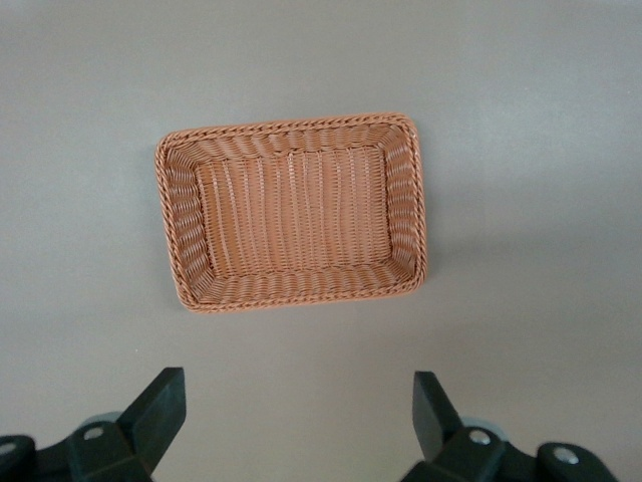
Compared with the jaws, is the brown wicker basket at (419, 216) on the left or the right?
Right
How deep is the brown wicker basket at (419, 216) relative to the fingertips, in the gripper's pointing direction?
371 millimetres
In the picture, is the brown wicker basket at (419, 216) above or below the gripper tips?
Above
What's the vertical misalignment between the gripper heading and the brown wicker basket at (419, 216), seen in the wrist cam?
69 millimetres up
